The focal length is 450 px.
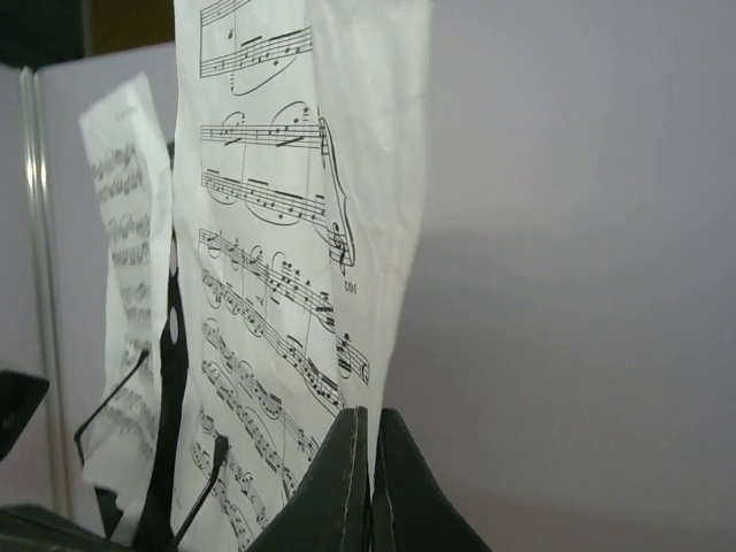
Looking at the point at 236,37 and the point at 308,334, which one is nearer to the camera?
the point at 308,334

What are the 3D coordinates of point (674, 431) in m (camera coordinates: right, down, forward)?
(0.350, 0.180, 0.505)

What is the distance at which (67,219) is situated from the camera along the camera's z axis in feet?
2.74

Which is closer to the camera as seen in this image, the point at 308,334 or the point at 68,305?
the point at 308,334

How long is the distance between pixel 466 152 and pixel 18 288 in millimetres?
813

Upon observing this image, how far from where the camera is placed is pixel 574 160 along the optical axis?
521 millimetres

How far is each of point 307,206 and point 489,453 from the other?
1.885ft

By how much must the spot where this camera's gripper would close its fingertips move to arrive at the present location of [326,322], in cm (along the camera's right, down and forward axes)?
(-1.1, -2.0, 2.9)

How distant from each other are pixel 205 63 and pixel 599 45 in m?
0.49

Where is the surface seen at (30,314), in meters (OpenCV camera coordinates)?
(-0.621, 0.078, 0.831)

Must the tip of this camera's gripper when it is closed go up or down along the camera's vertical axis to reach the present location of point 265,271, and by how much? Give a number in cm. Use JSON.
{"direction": "up", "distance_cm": 3.4}

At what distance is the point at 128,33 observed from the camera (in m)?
2.43

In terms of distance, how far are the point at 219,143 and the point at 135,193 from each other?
17.1 centimetres

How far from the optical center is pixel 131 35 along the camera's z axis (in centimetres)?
242.7

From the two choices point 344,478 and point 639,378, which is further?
point 639,378

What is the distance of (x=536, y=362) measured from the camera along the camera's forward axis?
1.853 feet

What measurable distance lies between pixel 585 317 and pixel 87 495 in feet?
3.18

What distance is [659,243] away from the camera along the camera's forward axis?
0.49 metres

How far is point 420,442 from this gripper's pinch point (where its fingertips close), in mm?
589

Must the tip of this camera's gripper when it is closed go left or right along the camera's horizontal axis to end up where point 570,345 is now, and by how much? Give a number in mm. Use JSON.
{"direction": "right", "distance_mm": 248}

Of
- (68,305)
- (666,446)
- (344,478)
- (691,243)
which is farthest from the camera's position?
(68,305)

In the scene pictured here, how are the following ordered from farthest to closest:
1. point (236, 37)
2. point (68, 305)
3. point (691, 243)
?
point (68, 305) → point (691, 243) → point (236, 37)

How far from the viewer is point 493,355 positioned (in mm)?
587

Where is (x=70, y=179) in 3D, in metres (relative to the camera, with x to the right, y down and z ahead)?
(-0.538, -0.170, 0.819)

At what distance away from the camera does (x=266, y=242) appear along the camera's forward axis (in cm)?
14.5

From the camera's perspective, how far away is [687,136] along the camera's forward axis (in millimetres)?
468

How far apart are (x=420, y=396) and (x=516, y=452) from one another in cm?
14.4
